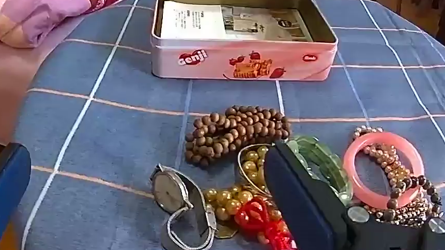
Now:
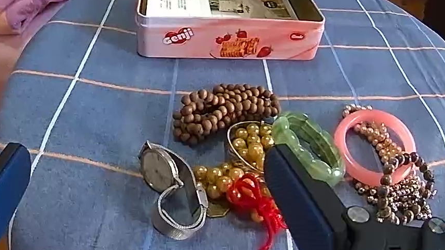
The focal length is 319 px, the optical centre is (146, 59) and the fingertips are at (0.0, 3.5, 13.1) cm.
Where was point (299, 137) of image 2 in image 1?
[308, 160]
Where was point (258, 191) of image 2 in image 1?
[266, 214]
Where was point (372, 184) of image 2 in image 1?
[379, 207]
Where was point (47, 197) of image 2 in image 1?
[61, 214]
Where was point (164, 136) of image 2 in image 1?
[176, 158]
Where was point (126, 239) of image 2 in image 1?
out of view
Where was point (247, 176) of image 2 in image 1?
[255, 200]
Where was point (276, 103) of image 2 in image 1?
[287, 126]
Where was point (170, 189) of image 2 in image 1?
[180, 211]
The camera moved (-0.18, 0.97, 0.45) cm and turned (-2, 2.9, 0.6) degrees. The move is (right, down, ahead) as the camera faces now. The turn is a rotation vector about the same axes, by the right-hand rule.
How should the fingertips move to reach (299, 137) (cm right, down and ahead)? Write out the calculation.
Match in image 1: (308, 160)
Lens distortion: too large to triangulate
Depth ≈ 23.3 cm
Right of the camera ≈ 12.5 cm
Down from the camera ≈ 6.4 cm
Offset = (right, down, depth) - fingertips = (12.5, 6.4, 23.3) - (0.0, 3.5, 13.1) = (12.5, 2.9, 10.2) cm
Would the fingertips close on that exact spot? no
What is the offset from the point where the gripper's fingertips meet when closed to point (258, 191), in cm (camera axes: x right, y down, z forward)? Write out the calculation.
Match in image 1: (266, 214)
Lens distortion: too large to triangulate
Depth ≈ 17.6 cm
Right of the camera ≈ 6.9 cm
Down from the camera ≈ 8.2 cm
Offset = (right, down, depth) - fingertips = (6.9, 8.2, 17.6) - (0.0, 3.5, 13.1) = (6.9, 4.7, 4.5) cm
Would the fingertips close on that exact spot? no
